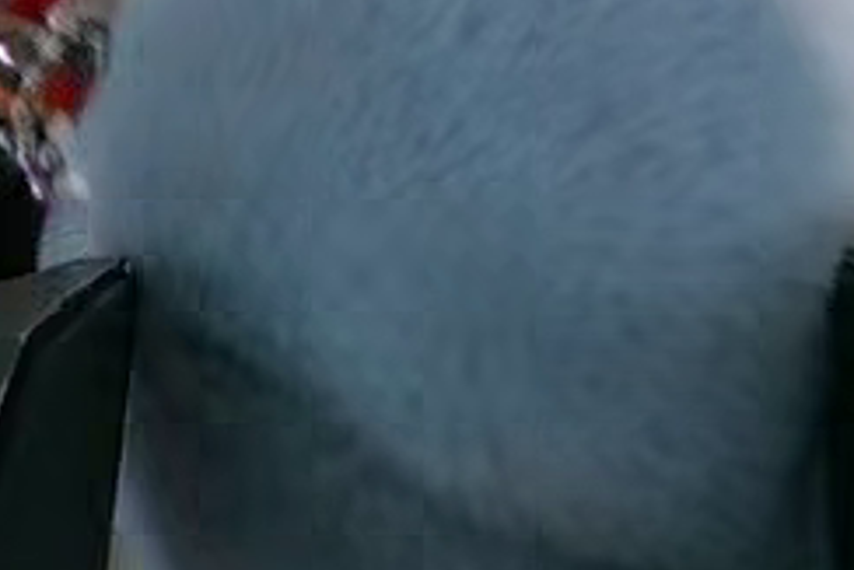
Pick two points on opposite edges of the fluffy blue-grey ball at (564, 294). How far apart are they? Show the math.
Actual size ~ 5.0 cm
Edges: (90, 231), (825, 330)
Size in the image = sqrt((825 - 90)**2 + (330 - 231)**2) = 742 px
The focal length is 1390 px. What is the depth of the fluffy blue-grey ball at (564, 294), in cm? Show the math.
Distance = focal length * actual size / size in the image = 1390 * 5.0 / 742 = 9.4 cm
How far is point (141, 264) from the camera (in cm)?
9.6
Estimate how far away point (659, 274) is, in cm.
8.7
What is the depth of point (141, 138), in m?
0.098
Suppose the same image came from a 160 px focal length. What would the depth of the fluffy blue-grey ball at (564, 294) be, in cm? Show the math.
Distance = focal length * actual size / size in the image = 160 * 5.0 / 742 = 1.1 cm
